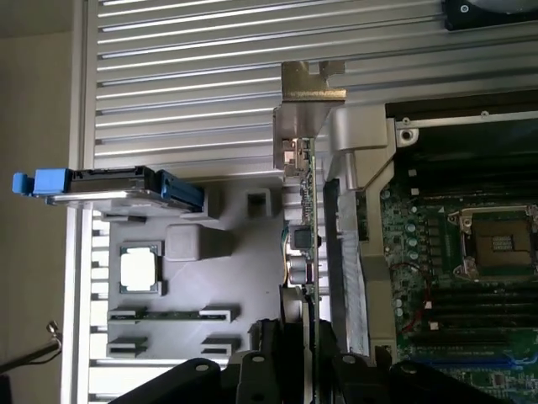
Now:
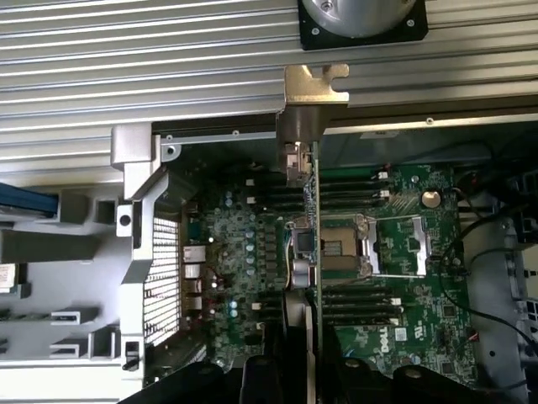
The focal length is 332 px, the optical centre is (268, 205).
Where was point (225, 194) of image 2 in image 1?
hidden
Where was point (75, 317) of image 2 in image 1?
[224, 316]
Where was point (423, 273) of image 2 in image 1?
out of view
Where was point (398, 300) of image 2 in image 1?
out of view
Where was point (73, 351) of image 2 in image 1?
[224, 351]
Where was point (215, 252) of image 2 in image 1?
hidden
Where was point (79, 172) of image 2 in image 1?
[209, 165]
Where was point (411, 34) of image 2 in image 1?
out of view
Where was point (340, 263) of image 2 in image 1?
[513, 258]
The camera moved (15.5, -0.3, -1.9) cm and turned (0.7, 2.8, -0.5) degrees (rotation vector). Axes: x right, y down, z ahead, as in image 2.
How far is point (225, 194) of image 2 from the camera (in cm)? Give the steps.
In image 1: hidden, so can't triangulate
Depth ≈ 38.5 cm
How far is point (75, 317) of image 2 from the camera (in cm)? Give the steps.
In image 1: (224, 316)
Lens distortion: small
With the camera's turn undone = (224, 316) rotated by (-0.7, -2.8, 0.5) degrees = (206, 321)
Parallax in x = 206 - 75 = 131 px
Pixels from centre = 206 - 268 = -62 px
Depth = (focal length × move right - pixels from centre × move ahead) / parallax = (332 × 15.5 - (-62) × (-1.9)) / 131 = (5146 - 117.8) / 131 = 5028.2 / 131 = 38.4 cm
